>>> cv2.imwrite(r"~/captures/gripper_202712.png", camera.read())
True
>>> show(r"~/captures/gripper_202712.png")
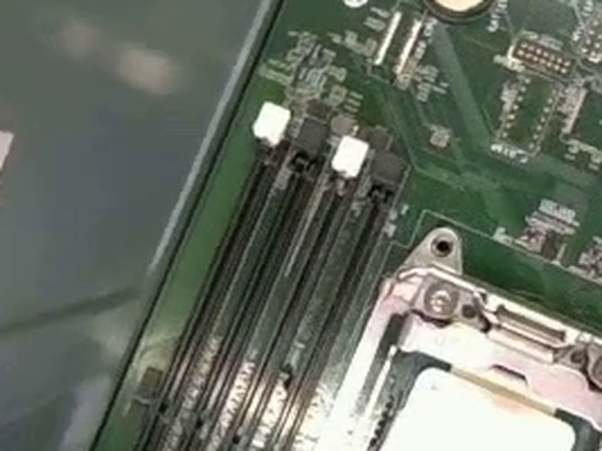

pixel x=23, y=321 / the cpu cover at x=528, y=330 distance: 0.12m
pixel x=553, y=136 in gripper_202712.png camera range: 0.22m
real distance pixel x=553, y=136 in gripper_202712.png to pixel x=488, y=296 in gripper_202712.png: 0.04m
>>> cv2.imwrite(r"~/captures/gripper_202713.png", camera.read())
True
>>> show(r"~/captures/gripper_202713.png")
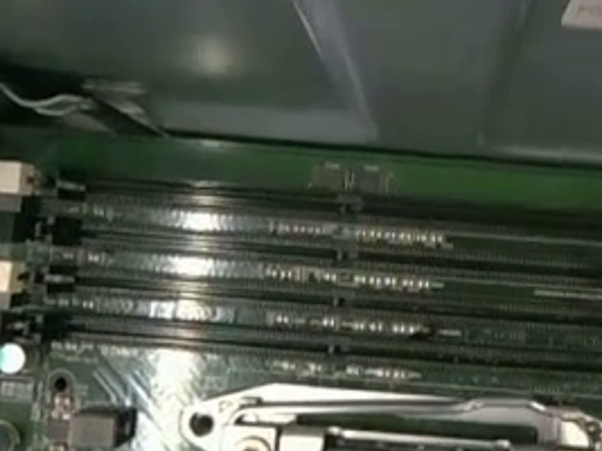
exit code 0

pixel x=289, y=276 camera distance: 0.20m
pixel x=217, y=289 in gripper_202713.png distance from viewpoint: 0.20m
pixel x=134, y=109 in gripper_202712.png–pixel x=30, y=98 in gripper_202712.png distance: 0.04m
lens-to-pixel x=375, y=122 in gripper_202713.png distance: 0.17m
